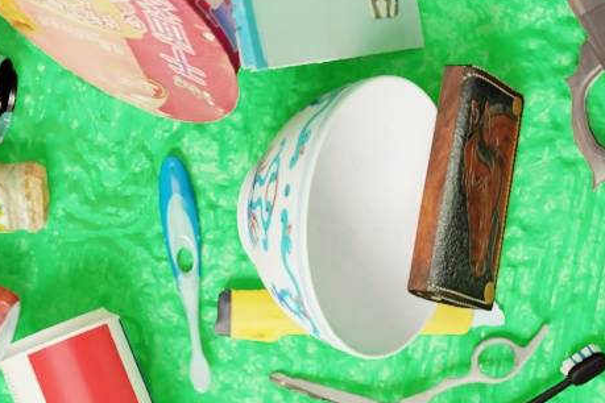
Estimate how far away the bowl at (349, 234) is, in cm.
63.9
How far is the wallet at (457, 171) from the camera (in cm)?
64.8
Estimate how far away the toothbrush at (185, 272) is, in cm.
68.5
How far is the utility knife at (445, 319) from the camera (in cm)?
68.1
